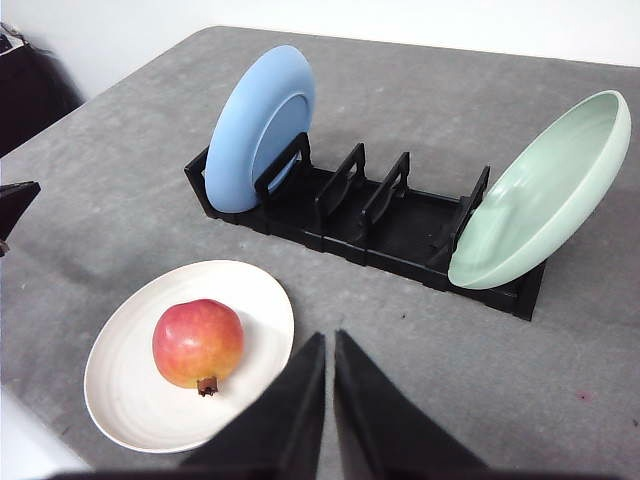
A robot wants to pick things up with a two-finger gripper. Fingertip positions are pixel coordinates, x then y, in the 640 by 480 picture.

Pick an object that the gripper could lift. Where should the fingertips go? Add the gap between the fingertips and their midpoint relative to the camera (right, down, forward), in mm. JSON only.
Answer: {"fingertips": [[163, 382], [226, 301]], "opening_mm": 90, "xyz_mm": [-120, 92, 412]}

